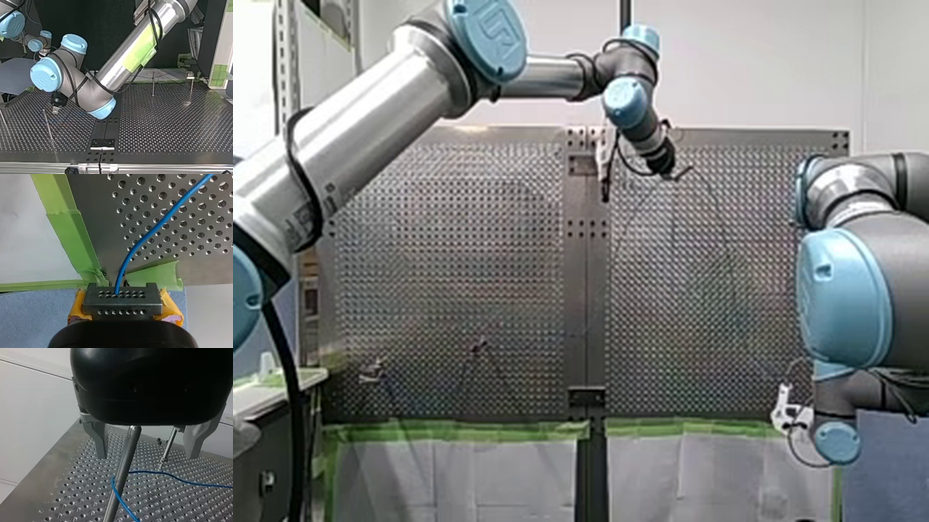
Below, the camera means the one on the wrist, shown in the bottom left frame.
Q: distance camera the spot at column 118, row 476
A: 22.3 centimeters.
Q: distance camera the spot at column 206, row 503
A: 41.8 centimeters.
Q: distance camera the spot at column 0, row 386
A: 112.5 centimeters.
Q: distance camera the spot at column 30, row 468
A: 128.3 centimeters.
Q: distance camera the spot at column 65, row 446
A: 48.9 centimeters.
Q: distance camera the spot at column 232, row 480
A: 54.8 centimeters.
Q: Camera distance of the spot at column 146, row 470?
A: 48.3 centimeters.
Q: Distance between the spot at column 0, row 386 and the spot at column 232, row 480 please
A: 106.9 centimeters.
